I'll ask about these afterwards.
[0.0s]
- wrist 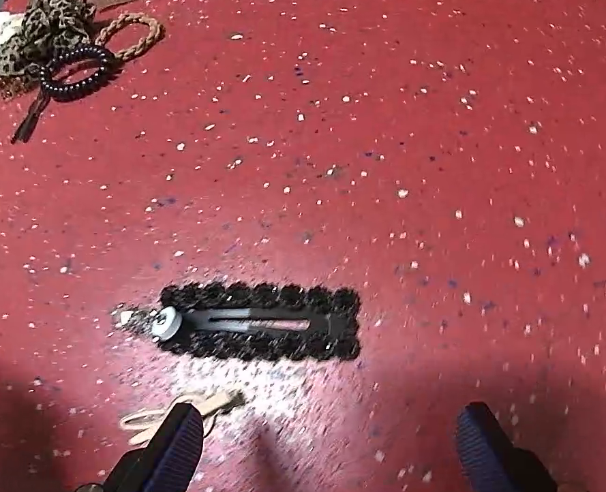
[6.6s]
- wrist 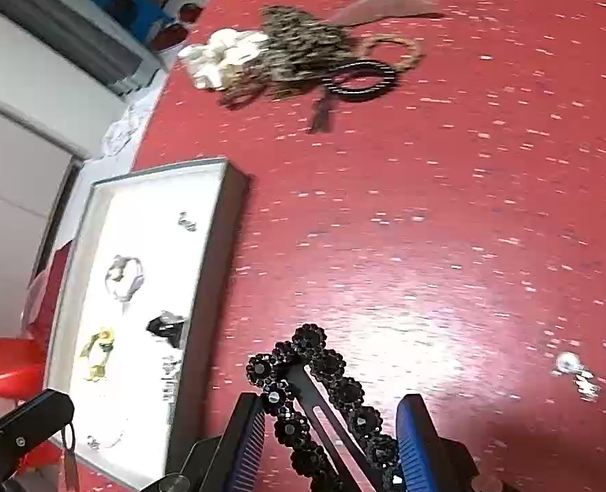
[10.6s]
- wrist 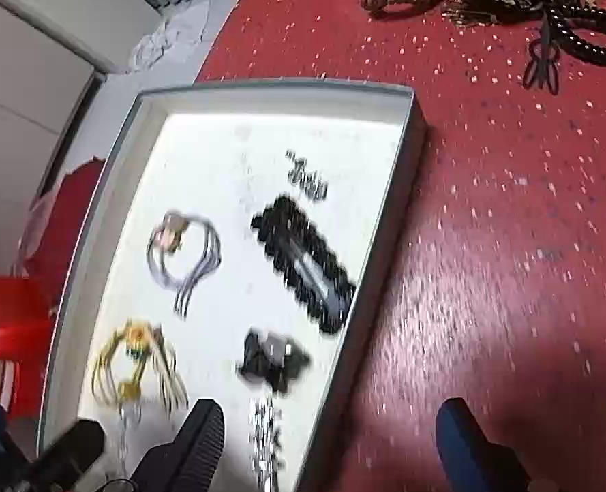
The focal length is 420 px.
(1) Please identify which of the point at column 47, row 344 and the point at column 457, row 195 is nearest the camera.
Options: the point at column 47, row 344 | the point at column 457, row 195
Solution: the point at column 457, row 195
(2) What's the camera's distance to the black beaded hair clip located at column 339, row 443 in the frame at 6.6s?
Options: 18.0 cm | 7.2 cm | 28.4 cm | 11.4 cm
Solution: 11.4 cm
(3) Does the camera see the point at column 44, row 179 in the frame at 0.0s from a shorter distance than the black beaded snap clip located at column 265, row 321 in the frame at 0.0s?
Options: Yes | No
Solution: No
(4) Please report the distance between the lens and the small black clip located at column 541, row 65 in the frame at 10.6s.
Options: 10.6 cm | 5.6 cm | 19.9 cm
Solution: 19.9 cm
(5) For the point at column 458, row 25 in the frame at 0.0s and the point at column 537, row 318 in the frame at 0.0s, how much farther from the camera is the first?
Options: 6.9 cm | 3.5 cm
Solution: 6.9 cm
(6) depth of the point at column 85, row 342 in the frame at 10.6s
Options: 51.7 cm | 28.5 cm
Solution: 28.5 cm
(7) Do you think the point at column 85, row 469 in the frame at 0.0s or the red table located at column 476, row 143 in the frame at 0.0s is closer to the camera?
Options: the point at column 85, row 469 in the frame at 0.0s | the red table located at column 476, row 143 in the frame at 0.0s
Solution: the point at column 85, row 469 in the frame at 0.0s
